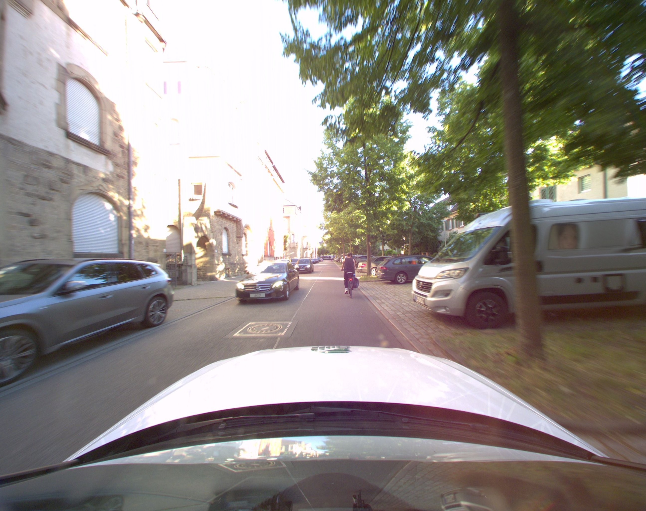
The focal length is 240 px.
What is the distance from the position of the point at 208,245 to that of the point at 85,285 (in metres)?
13.3

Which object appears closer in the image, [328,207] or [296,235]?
[328,207]

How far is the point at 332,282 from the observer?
50.1 feet

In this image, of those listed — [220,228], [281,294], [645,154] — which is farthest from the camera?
[220,228]

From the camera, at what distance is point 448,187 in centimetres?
476

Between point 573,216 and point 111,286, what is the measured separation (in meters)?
9.16

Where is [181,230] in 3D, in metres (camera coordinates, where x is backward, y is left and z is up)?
(-16.92, 10.23, 1.63)

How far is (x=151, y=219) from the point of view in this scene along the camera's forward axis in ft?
36.2

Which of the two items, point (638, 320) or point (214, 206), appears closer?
point (638, 320)

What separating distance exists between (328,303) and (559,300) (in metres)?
5.62

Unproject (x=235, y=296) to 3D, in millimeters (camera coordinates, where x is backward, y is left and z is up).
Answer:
(-10599, 4053, -1824)

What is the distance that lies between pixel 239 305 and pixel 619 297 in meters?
9.43

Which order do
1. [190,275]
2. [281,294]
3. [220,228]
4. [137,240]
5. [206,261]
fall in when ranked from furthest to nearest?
1. [220,228]
2. [206,261]
3. [190,275]
4. [137,240]
5. [281,294]

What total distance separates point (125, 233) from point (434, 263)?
11.3 meters

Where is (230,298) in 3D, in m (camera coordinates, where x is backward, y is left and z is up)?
(-10.01, 4.02, -1.81)

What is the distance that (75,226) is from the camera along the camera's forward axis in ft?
26.0

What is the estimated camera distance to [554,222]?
4751 millimetres

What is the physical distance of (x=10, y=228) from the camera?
6.18 metres

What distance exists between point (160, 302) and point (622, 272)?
9934 millimetres

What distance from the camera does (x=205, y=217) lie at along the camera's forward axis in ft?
52.9

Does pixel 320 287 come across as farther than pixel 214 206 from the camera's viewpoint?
No

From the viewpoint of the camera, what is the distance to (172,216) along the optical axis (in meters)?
17.0

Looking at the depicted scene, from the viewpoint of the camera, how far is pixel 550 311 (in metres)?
4.85
